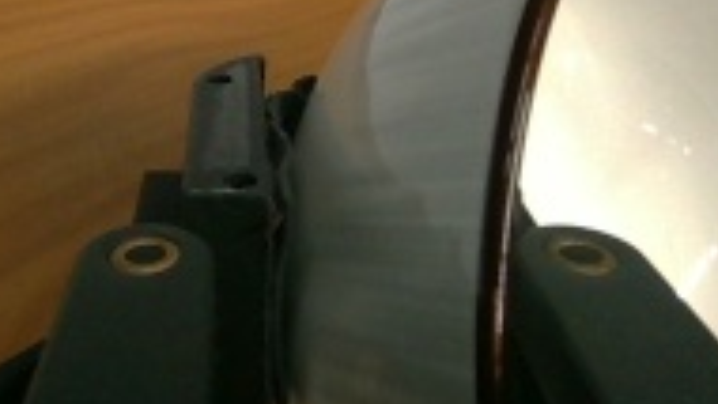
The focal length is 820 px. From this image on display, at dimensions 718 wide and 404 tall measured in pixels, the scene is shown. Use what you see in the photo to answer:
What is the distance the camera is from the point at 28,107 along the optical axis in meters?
0.168

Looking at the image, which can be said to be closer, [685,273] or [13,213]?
[13,213]

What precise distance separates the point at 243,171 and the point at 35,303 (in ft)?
0.284

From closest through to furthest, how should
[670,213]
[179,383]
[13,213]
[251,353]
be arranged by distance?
1. [179,383]
2. [251,353]
3. [13,213]
4. [670,213]

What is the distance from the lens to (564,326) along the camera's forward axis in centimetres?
7.0

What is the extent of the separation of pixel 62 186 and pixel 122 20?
46 mm

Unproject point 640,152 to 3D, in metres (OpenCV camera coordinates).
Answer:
(0.061, -0.012, 0.192)

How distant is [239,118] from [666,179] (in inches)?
4.96

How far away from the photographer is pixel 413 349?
0.080 meters

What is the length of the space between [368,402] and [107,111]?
117mm

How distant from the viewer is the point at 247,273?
0.086m

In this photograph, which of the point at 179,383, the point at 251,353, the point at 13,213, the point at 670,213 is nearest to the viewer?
the point at 179,383

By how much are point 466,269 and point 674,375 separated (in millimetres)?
19

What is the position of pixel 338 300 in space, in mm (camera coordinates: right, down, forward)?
(-2, 10, 87)

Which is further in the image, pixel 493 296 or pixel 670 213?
pixel 670 213

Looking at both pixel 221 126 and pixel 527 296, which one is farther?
pixel 221 126

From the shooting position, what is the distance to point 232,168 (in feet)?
0.293

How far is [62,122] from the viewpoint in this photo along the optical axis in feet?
0.561

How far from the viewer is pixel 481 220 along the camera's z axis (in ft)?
0.250

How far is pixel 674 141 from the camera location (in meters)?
0.193

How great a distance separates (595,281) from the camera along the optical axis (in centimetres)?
7.5

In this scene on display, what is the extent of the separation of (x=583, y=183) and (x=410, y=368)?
0.121m

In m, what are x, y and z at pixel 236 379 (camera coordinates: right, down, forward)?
(-0.013, 0.018, 0.086)
